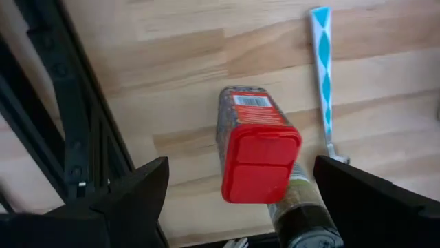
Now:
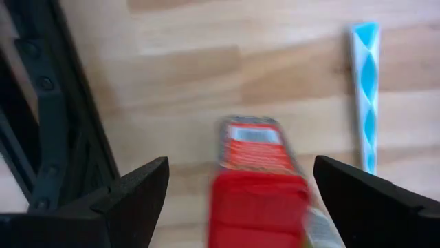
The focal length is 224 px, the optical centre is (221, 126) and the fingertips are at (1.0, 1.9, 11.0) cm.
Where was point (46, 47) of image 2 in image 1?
[57, 37]
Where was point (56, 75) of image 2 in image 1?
[69, 62]
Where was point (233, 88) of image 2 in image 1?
[220, 64]
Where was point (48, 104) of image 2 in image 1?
[64, 88]
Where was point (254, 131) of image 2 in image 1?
[250, 98]
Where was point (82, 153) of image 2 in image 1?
[97, 129]
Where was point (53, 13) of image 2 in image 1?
[57, 4]
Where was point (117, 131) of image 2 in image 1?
[121, 109]
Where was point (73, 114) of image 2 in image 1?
[86, 95]
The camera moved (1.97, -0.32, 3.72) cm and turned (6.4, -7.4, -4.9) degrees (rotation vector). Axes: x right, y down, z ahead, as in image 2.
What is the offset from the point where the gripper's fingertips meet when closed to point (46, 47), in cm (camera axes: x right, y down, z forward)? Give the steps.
In image 1: (57, 37)
Lens distortion: small
Corrected for the turn = (57, 37) rotated by (-6.4, 7.4, 4.9) degrees = (109, 60)
Disparity in x = 109 - 46 = 63 px
Pixels from centre = 109 - 221 = -112 px
Depth = (focal length × move right - pixels from centre × move ahead) / disparity = (224 × 1.97 - (-112) × 3.72) / 63 = (441.28 - (-416.64)) / 63 = 857.92 / 63 = 13.6 cm
Right of the camera ≈ -10.8 cm
Down from the camera ≈ -4.9 cm
Offset = (right, down, depth) - fingertips = (-10.8, -4.9, 13.6) - (1.0, 1.9, 11.0) = (-11.8, -6.8, 2.6) cm
Would closing now pinch that exact spot? no
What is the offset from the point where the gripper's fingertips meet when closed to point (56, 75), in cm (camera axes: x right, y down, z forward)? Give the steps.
In image 1: (69, 62)
Lens distortion: small
Corrected for the turn = (69, 62) rotated by (-6.4, 7.4, 4.9) degrees = (116, 82)
Disparity in x = 116 - 56 = 60 px
Pixels from centre = 116 - 221 = -105 px
Depth = (focal length × move right - pixels from centre × move ahead) / disparity = (224 × 1.97 - (-105) × 3.72) / 60 = (441.28 - (-390.6)) / 60 = 831.88 / 60 = 13.9 cm
Right of the camera ≈ -10.4 cm
Down from the camera ≈ -3.2 cm
Offset = (right, down, depth) - fingertips = (-10.4, -3.2, 13.9) - (1.0, 1.9, 11.0) = (-11.4, -5.1, 2.9) cm
Would closing now pinch that exact spot? no
